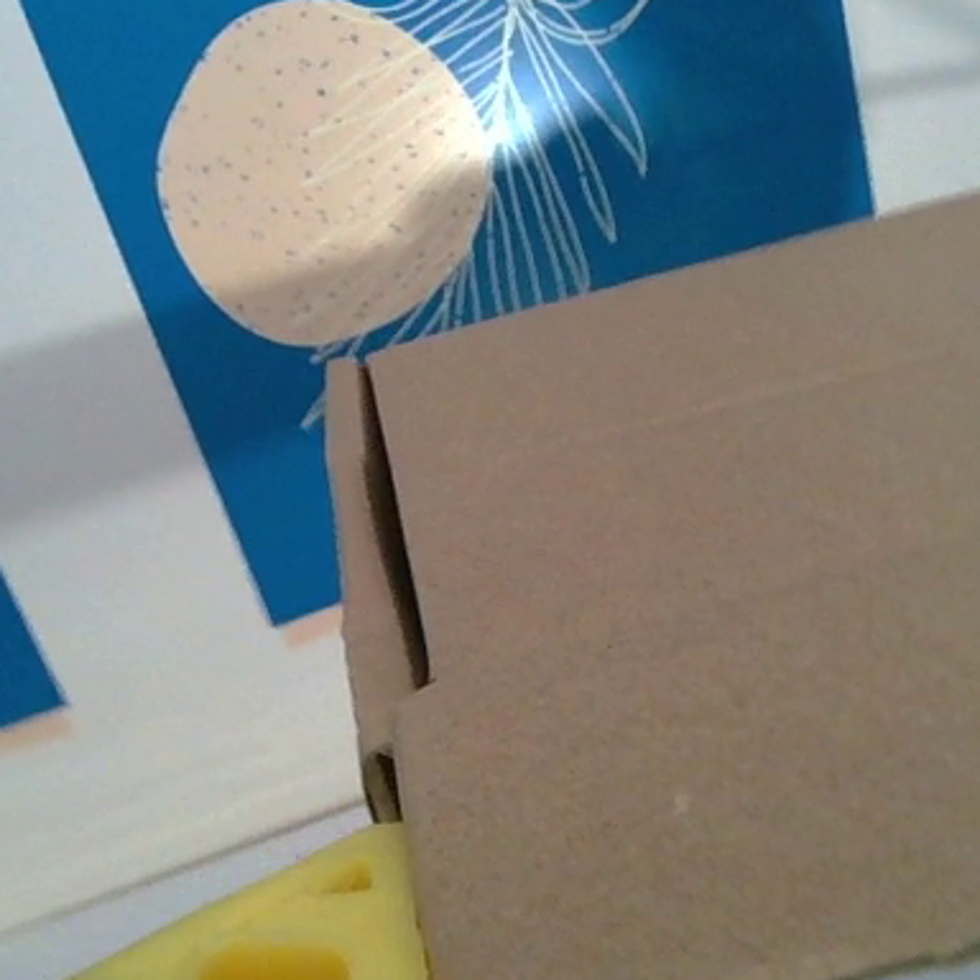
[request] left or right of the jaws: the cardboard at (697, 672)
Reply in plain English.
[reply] Right, no doubt.
